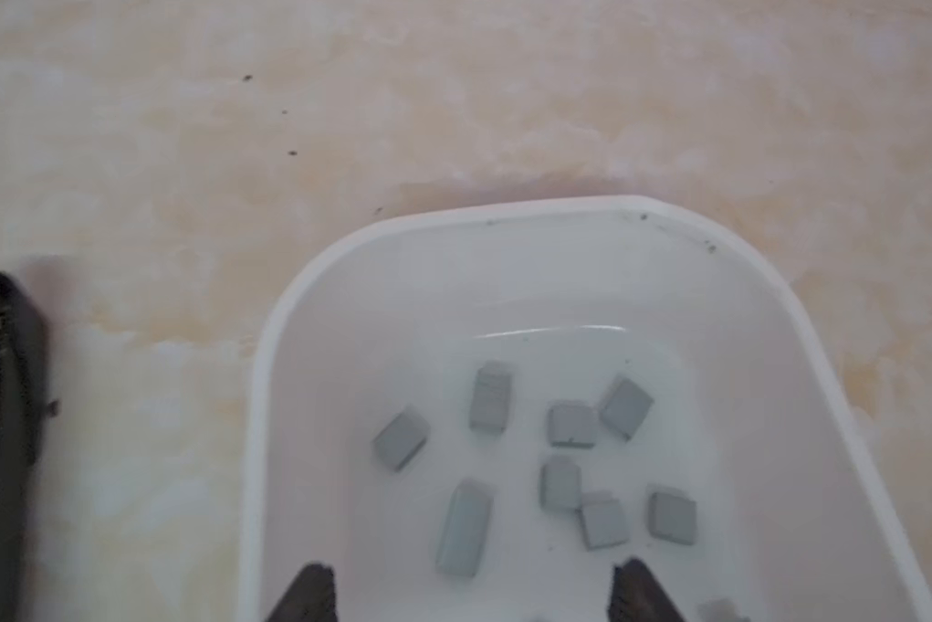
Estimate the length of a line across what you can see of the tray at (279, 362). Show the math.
Actual size ≈ 16.4 cm
Edges: (243, 494), (887, 494)
Apparent size = 887 - 243 = 644 px
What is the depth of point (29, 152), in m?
0.29
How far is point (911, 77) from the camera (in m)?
0.33
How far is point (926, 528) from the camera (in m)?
0.22
